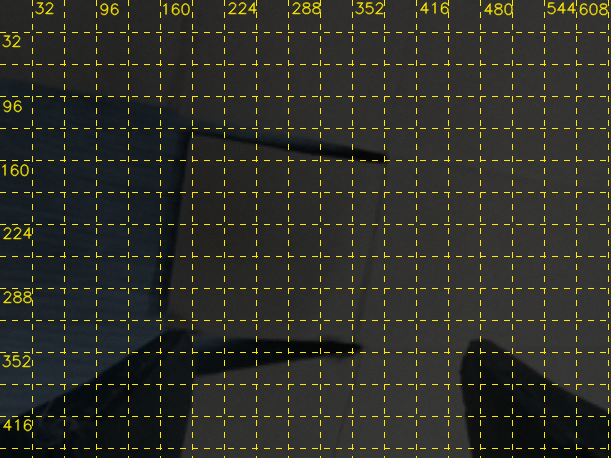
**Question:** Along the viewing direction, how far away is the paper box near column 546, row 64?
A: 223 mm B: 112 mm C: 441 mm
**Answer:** A

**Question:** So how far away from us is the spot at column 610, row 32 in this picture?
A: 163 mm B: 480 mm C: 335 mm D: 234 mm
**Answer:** D

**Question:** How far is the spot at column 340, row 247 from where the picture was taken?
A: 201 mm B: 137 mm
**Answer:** A

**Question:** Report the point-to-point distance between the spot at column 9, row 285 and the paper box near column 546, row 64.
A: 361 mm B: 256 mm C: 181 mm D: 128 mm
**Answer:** C

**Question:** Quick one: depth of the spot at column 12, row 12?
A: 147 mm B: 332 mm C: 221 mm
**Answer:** A

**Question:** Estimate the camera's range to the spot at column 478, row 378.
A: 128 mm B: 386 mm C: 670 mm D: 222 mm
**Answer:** A

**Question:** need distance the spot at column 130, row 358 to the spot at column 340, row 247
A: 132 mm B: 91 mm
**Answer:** B

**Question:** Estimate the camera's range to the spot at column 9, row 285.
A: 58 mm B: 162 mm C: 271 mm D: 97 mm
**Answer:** B

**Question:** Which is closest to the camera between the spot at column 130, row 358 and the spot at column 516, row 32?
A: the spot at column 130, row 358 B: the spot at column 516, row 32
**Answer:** A

